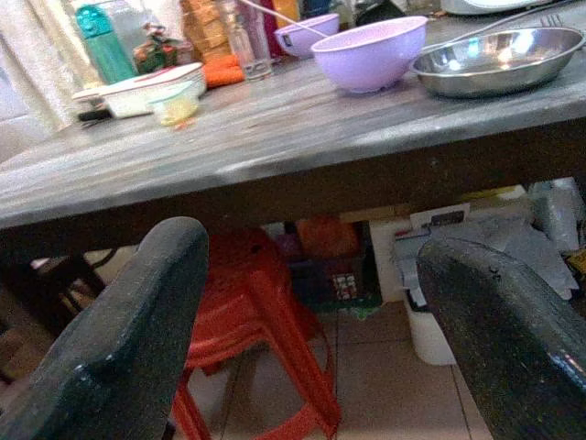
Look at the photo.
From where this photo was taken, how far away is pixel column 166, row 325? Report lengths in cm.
Roughly 7.1 cm from the viewpoint.

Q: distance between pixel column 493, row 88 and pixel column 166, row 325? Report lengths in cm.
Around 33.8 cm, point to point.

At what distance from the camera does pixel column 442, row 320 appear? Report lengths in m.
The camera is 0.093 m from pixel column 442, row 320.

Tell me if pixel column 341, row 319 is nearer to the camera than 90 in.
yes

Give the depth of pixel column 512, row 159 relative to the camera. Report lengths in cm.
Approximately 32.4 cm.

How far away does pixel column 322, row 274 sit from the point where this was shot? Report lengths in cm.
The depth is 99.0 cm.

